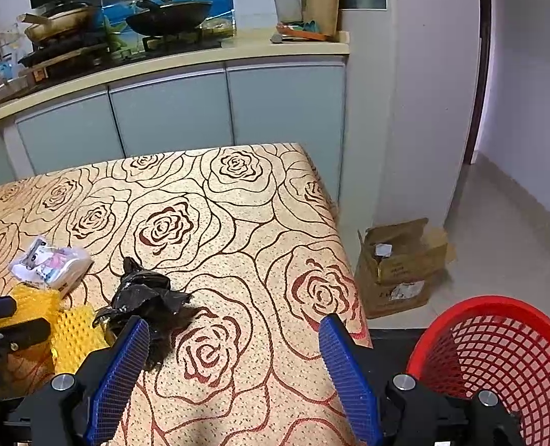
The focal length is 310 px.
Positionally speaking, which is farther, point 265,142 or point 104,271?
point 265,142

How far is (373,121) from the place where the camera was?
849 millimetres

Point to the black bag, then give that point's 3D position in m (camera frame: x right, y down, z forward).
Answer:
(145, 300), at (-0.076, 0.046, 0.169)

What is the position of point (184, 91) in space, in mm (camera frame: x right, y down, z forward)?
(-261, -401, 851)

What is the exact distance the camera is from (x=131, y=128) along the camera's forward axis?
2.872ft

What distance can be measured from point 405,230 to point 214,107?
733 millimetres

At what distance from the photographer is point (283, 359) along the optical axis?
0.19 metres

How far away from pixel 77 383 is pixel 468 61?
100.3cm

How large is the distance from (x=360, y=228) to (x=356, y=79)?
50.4 cm

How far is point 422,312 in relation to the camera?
1003mm

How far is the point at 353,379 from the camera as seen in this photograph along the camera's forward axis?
84 mm

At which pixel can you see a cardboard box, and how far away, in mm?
[399,265], 879 mm

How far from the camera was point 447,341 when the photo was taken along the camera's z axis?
0.724 ft

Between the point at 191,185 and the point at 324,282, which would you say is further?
the point at 191,185

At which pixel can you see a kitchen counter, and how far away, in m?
(169,64), 0.794 m

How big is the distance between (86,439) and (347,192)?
1.13 m

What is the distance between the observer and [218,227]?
0.973 ft

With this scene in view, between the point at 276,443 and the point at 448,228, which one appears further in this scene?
the point at 448,228

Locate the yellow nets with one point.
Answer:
(74,336)

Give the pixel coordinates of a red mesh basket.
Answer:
(510, 387)

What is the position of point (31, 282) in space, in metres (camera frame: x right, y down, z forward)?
(-0.206, 0.048, 0.203)

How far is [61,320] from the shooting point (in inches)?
7.23
